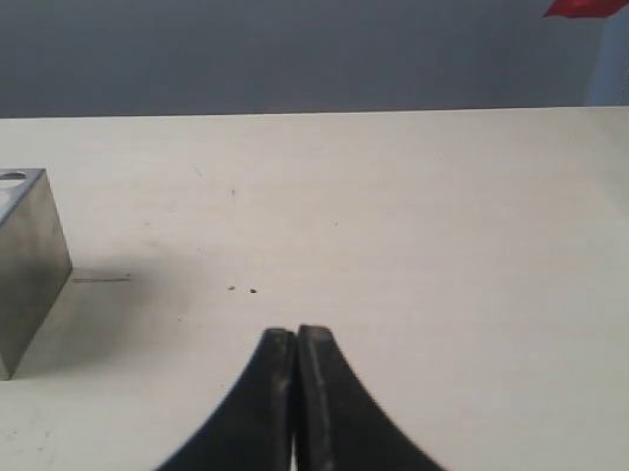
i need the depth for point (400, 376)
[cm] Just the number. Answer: 35.0
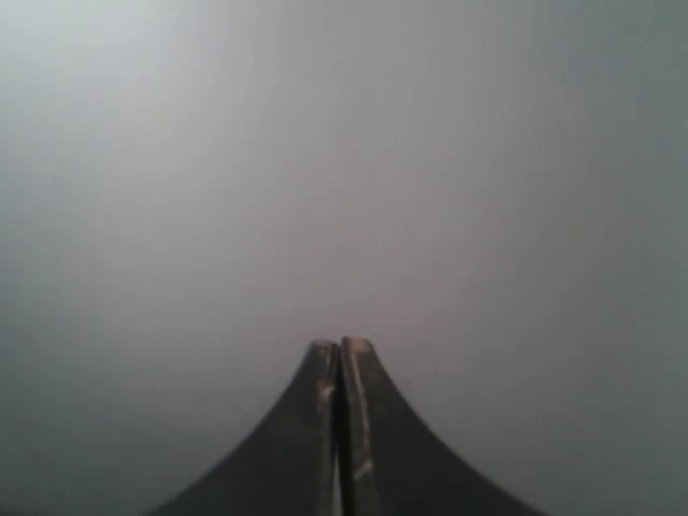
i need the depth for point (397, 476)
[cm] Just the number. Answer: 6.8
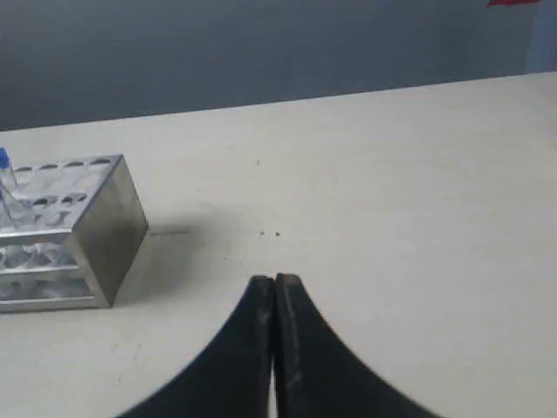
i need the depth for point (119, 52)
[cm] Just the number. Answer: 93.8
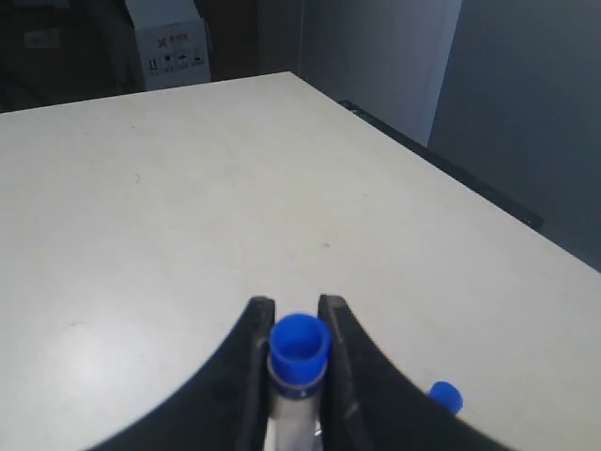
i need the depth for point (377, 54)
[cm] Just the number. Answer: 111.0
